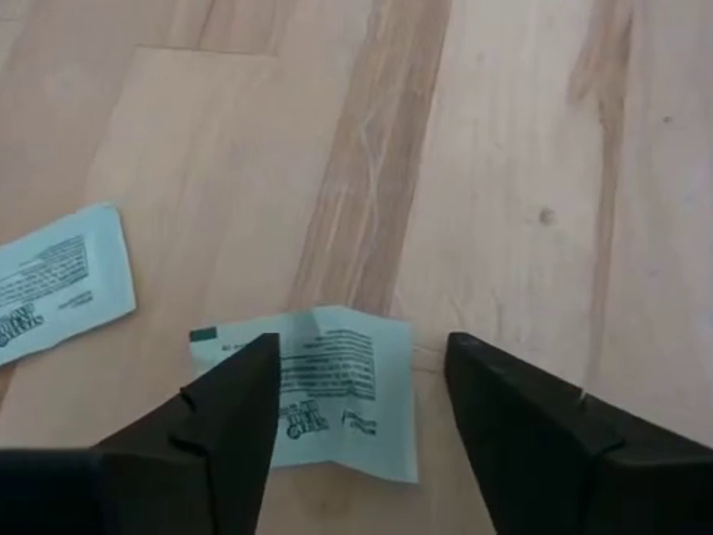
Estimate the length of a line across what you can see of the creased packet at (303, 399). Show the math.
Physical span ≈ 3.5 cm
Edges: (299, 312), (306, 463)
Apparent span = √((306 - 299)² + (463 - 312)²) = 151 px
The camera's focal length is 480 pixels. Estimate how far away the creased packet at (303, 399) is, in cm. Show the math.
Distance = focal length · physical span / apparent span = 480 · 3.5 / 151 = 11.1 cm
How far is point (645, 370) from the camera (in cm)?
10.4
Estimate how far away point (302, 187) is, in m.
0.129
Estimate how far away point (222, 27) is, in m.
0.146
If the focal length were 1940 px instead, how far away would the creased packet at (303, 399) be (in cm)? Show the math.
Distance = focal length · physical span / apparent span = 1940 · 3.5 / 151 = 45.0 cm
